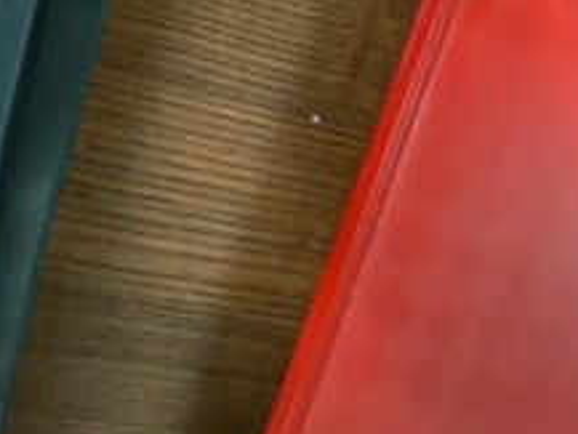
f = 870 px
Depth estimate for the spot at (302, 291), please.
about 0.219 m

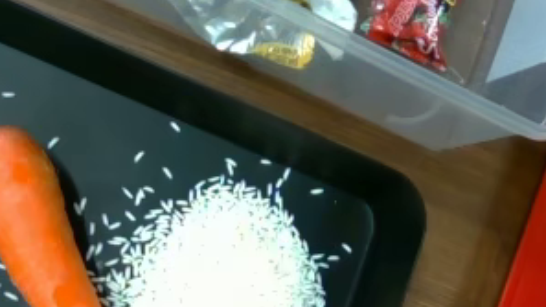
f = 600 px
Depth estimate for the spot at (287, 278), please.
about 0.304 m

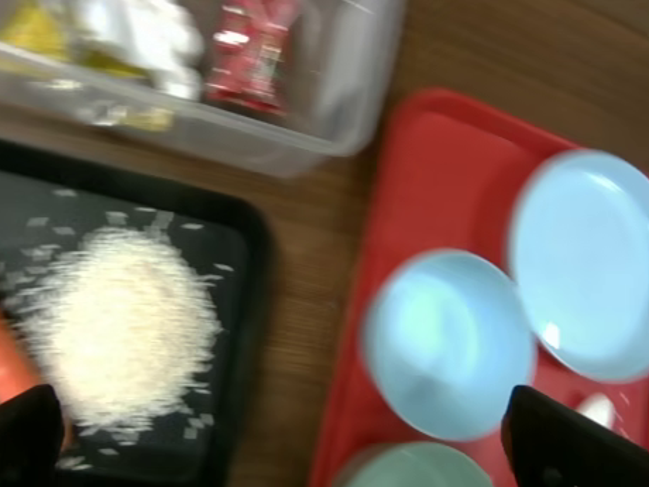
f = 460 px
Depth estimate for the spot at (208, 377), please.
about 0.286 m

